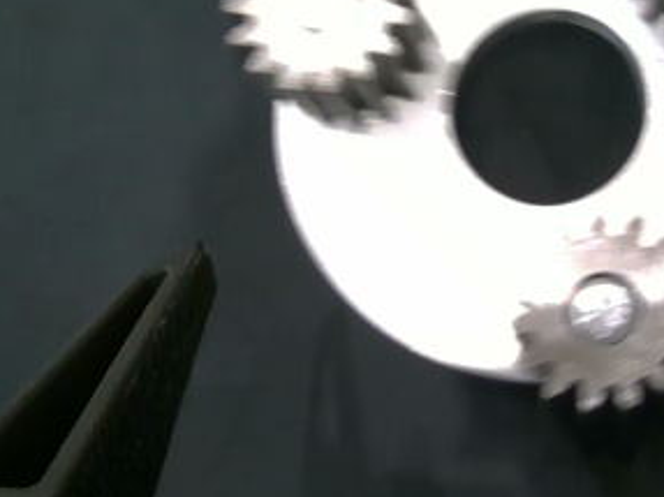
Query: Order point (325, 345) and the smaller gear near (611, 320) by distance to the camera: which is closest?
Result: smaller gear near (611, 320)
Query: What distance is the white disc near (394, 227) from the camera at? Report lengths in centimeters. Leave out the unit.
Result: 19.1
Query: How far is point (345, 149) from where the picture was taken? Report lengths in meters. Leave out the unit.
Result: 0.197
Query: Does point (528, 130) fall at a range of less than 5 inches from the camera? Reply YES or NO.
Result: NO
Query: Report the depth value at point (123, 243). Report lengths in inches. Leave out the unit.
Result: 8.8
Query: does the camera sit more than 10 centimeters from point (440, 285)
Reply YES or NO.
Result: YES
